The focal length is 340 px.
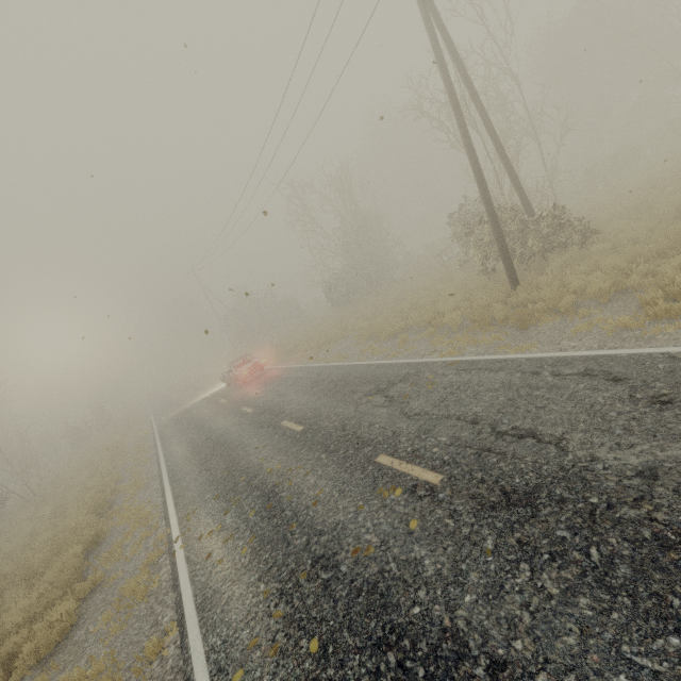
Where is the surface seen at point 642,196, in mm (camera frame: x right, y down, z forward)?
(12106, -5786, 13664)

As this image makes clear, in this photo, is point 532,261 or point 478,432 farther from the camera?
point 532,261

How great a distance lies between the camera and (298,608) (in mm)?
4172

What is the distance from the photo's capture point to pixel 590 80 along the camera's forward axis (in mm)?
27859

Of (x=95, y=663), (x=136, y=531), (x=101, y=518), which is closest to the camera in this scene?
(x=95, y=663)

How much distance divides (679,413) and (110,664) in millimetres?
8654

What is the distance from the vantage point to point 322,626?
3793 millimetres

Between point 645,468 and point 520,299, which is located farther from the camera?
point 520,299

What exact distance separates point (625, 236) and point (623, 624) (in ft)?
40.0

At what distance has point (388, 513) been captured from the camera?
4777 mm

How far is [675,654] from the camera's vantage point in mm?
2285

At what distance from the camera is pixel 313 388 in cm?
1215

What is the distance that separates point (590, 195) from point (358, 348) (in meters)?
15.3

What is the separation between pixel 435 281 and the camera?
19516 mm

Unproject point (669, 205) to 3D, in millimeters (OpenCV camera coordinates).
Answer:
(10367, -4237, 10719)

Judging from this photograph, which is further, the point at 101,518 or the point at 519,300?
the point at 101,518

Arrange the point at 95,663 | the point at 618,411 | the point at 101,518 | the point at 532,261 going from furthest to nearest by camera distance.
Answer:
1. the point at 532,261
2. the point at 101,518
3. the point at 95,663
4. the point at 618,411

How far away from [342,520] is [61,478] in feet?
80.1

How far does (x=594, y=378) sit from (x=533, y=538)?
306 cm

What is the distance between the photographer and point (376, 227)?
26.5 m

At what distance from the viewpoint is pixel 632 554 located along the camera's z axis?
290 cm
